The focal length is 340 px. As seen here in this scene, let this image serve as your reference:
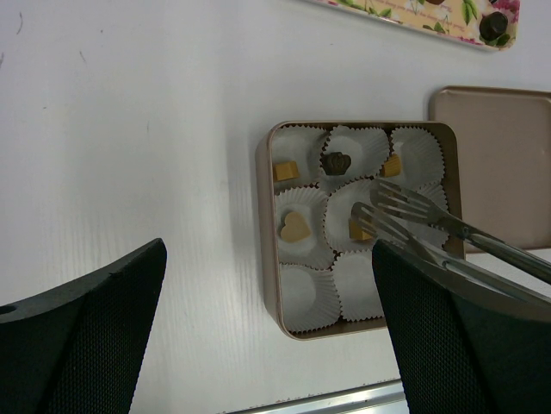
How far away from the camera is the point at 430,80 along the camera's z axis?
0.373 metres

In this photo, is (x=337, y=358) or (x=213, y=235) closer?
(x=213, y=235)

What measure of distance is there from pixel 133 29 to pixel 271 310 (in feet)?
0.926

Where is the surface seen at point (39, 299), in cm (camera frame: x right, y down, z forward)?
(-6.0, 2.3, 8.5)

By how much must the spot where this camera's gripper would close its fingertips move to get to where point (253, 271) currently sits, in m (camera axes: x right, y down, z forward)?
(-0.018, 0.041, 0.175)

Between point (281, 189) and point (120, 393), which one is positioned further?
point (281, 189)

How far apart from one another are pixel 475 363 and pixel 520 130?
0.427 meters

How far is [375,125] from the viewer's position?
0.320 m

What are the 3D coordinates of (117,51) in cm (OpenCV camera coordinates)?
(-14.2, -14.1, 29.9)

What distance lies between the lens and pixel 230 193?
321mm

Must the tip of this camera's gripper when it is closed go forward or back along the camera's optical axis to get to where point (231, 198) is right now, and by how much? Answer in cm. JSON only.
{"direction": "forward", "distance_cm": 17.2}

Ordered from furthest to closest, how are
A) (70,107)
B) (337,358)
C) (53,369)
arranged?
1. (337,358)
2. (70,107)
3. (53,369)

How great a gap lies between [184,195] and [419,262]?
0.240 metres

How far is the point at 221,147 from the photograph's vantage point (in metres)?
0.320

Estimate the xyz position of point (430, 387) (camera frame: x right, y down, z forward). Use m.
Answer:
(0.045, 0.052, 0.098)

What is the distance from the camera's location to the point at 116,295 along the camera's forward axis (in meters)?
0.102

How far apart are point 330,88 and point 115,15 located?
0.690 ft

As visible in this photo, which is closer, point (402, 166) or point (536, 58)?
point (402, 166)

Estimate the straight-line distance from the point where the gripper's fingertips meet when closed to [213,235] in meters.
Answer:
0.177

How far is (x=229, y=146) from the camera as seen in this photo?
32.1cm

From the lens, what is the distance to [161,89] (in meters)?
0.307

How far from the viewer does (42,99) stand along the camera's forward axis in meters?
0.285

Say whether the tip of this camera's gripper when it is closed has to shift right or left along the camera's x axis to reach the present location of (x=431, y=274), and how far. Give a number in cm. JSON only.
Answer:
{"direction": "right", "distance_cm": 5.1}

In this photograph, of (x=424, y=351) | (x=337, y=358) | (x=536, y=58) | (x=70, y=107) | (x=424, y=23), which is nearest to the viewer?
(x=424, y=351)

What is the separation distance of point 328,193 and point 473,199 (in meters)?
0.185

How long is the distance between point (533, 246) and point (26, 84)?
0.555m

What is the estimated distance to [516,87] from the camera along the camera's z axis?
1.312ft
